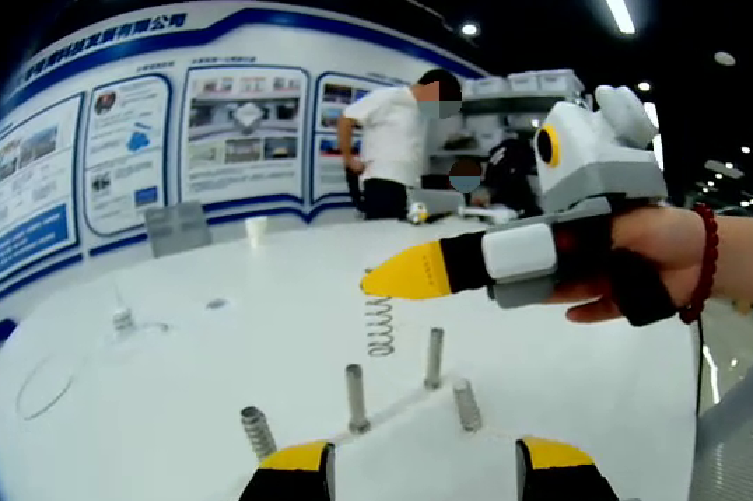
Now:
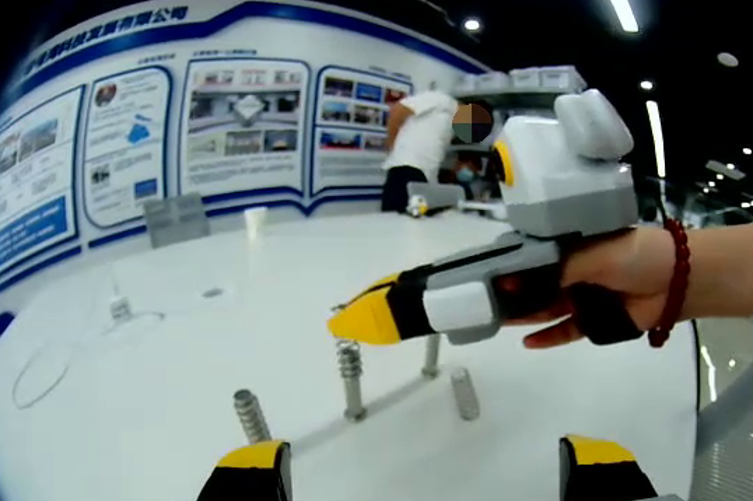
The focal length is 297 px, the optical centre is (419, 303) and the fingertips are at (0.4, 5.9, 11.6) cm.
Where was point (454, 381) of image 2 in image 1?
[456, 392]
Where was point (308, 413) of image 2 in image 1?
[314, 427]
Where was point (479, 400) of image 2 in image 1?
[481, 412]
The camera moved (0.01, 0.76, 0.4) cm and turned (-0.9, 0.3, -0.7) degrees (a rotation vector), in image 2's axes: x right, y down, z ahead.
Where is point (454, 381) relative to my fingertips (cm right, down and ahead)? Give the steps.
Match in image 1: (456, 392)
Lens distortion: small
With the camera's turn undone = (456, 392) rotated by (0.9, -0.3, 0.7) degrees = (453, 387)
Parallax in y = 387 - 381 = 6 px, too small to triangulate
Depth by eye ~ 24.9 cm
Right of the camera ~ 3.0 cm
Down from the camera ~ 6.7 cm
Offset = (right, down, depth) - fingertips = (3.0, 6.7, 24.9) - (0.4, 5.9, 11.6) = (2.6, 0.8, 13.3) cm
Would the fingertips close on that exact spot? no
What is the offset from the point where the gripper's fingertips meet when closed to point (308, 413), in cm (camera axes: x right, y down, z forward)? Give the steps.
Match in image 1: (314, 427)
Lens distortion: too large to triangulate
Depth by eye ~ 20.8 cm
Right of the camera ~ -8.6 cm
Down from the camera ~ 8.5 cm
Offset = (right, down, depth) - fingertips = (-8.6, 8.5, 20.8) - (0.4, 5.9, 11.6) = (-9.0, 2.6, 9.2) cm
Would the fingertips close on that exact spot? no
